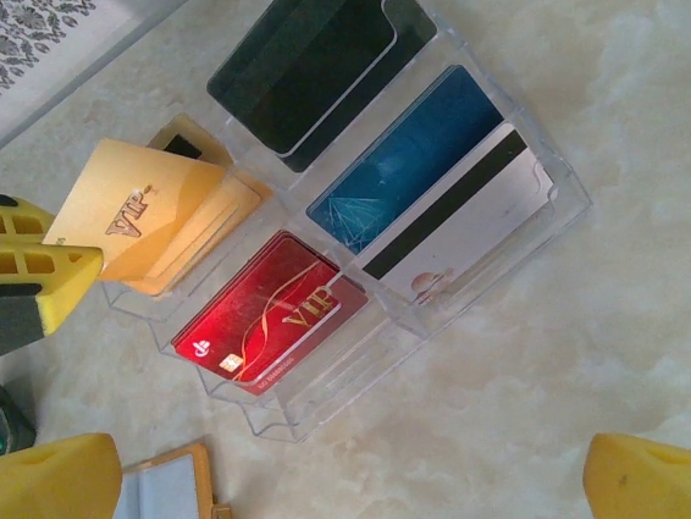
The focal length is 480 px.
Depth estimate for the spot at pixel <15, 258>, please. Approximately 186 millimetres.
From the viewpoint of this shot, is the spot at pixel <581, 58> under 430 millimetres away? Answer yes or no. Yes.
Estimate the distance from the camera to the spot at pixel <645, 432>. Approximately 179 millimetres.
For this image, determine the depth of the spot at pixel <7, 9>. Approximately 507 millimetres.
At what distance from the camera does the spot at pixel <243, 194> appear? Approximately 226 millimetres.
